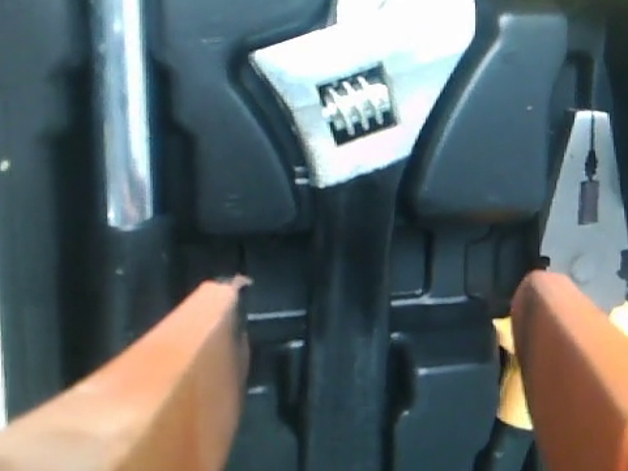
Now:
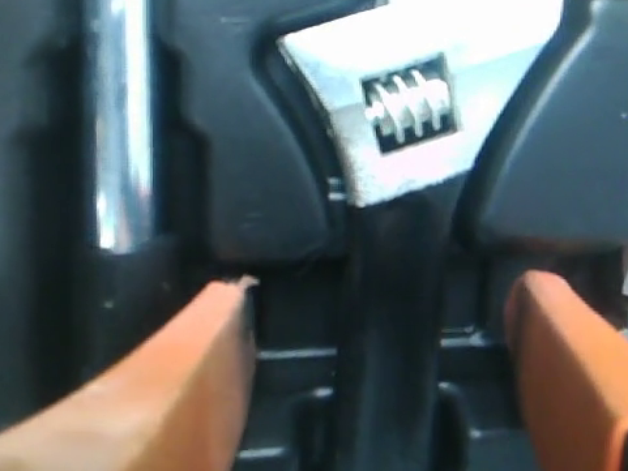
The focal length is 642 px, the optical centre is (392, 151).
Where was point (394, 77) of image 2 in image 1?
[344, 82]
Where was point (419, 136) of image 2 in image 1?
[366, 129]
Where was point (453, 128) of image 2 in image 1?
[394, 122]
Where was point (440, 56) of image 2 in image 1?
[380, 65]
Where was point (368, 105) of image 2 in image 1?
[324, 105]
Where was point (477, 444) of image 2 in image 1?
[423, 379]
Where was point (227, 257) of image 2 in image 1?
[213, 231]
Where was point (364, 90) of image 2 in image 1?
[320, 94]
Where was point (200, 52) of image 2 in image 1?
[186, 67]
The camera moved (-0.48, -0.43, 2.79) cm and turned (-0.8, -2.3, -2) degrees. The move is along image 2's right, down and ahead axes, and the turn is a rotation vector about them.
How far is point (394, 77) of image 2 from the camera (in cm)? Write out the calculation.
Same point in image 1: (344, 82)
Lens distortion: small
Corrected for the turn = (344, 82) rotated by (0.8, 2.3, 2) degrees = (372, 72)
Disparity in x = 372 - 394 = -22 px
Pixels from centre = 372 - 392 = -20 px
Depth = (focal length × move right - pixels from centre × move ahead) / disparity = (642 × (-0.48) - (-20) × 2.79) / (-22) = (-308.16 - (-55.8)) / (-22) = -252.36 / (-22) = 11.5 cm
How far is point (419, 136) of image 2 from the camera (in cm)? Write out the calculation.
Same point in image 1: (366, 129)
Lens distortion: small
Corrected for the turn = (366, 129) rotated by (0.8, 2.3, 2) degrees = (393, 120)
Disparity in x = 393 - 419 = -26 px
Pixels from centre = 393 - 392 = 1 px
Depth = (focal length × move right - pixels from centre × move ahead) / disparity = (642 × (-0.48) - 1 × 2.79) / (-26) = (-308.16 - 2.79) / (-26) = -310.95 / (-26) = 12.0 cm
